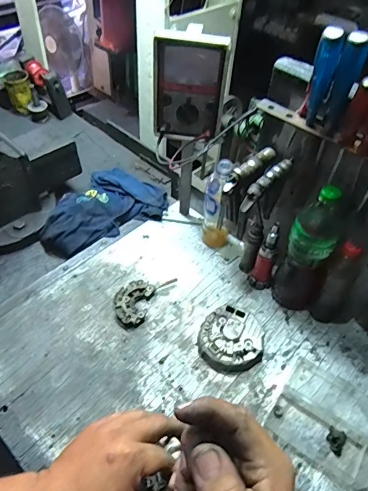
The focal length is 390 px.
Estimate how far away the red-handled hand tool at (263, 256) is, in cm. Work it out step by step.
Edge pixels: (276, 222), (262, 289)
Actual size across the line of sight ≈ 13.0 cm
Size in the image = sqrt((276 - 262)^2 + (289 - 222)^2) = 68 px
Distance from the camera = focal length * actual size / size in the image = 390 * 13.0 / 68 = 74.6 cm
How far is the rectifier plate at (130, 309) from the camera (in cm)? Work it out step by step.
Edge pixels: (142, 279), (124, 326)
Actual size across the line of sight ≈ 9.6 cm
Size in the image = sqrt((142 - 124)^2 + (326 - 279)^2) = 50 px
Distance from the camera = focal length * actual size / size in the image = 390 * 9.6 / 50 = 74.9 cm
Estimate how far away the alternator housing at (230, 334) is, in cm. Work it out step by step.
Edge pixels: (230, 305), (230, 373)
Actual size across the line of sight ≈ 12.3 cm
Size in the image = 373 - 305 = 68 px
Distance from the camera = focal length * actual size / size in the image = 390 * 12.3 / 68 = 70.5 cm
